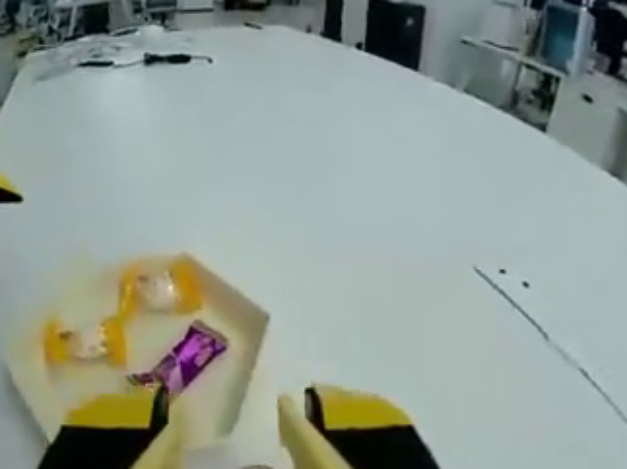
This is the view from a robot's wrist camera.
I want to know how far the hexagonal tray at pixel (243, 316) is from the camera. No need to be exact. About 13 inches
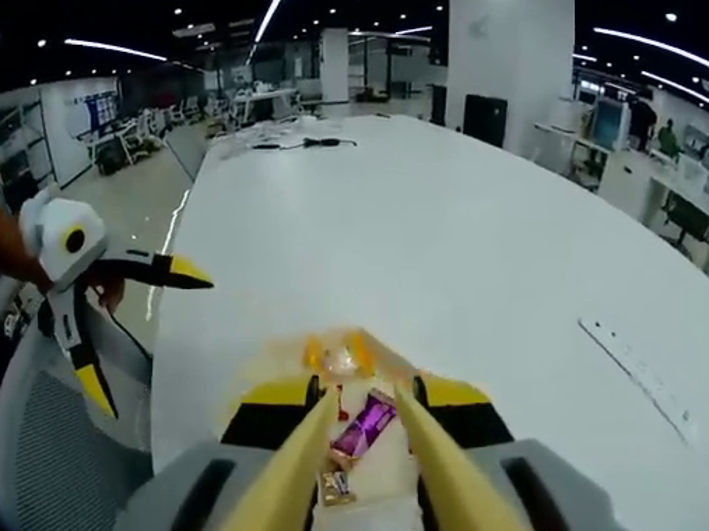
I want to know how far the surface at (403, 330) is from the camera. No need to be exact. About 14 inches
